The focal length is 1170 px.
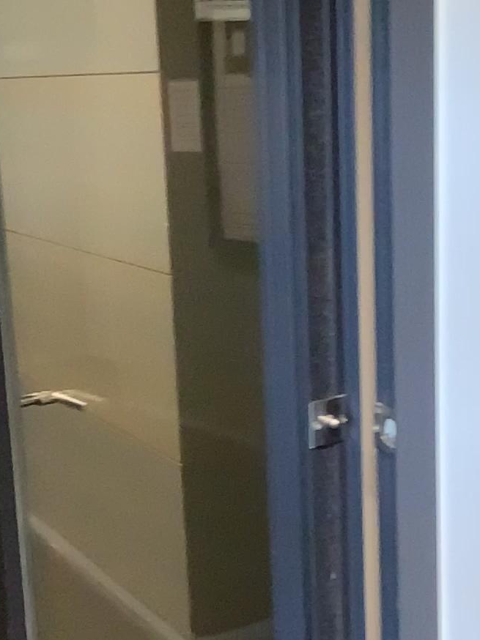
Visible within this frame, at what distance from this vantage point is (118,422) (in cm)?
352

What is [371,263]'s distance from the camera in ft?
3.85

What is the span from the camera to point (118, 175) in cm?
324

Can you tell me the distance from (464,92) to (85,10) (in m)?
2.26

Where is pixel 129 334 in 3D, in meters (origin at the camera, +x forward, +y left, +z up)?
(3.35, 0.32, -0.04)

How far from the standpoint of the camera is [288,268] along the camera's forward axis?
4.07 feet

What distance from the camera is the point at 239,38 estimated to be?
2.78 metres

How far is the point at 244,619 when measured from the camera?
3.24 meters

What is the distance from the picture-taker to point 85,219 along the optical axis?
342 cm

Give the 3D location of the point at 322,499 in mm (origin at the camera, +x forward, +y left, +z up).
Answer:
(1270, -89, -196)

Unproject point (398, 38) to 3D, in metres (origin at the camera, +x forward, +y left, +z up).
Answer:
(1.12, -0.15, 0.27)

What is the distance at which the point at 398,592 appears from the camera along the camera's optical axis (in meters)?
1.24

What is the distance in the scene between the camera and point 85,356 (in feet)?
11.8
